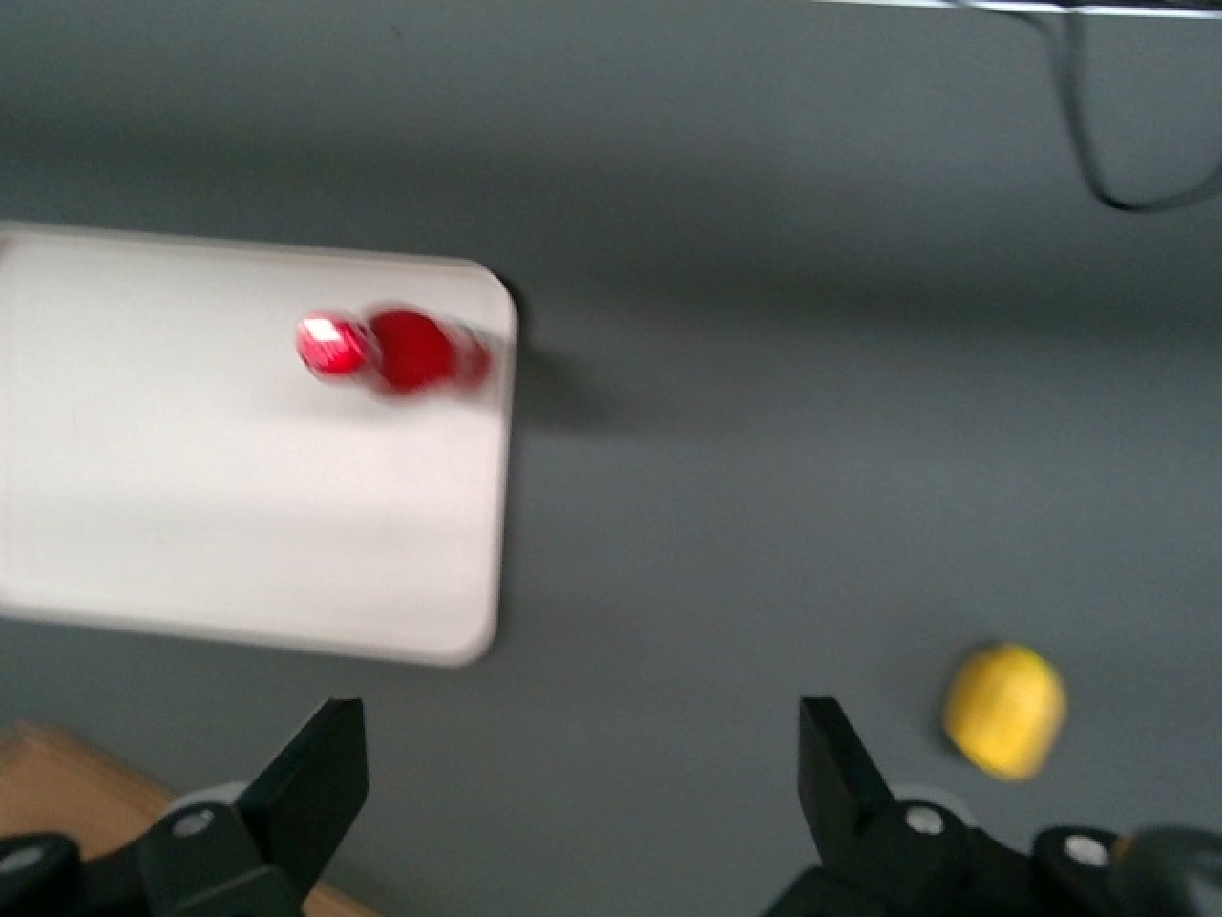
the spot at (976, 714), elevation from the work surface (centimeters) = 2.6
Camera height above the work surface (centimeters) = 48.6
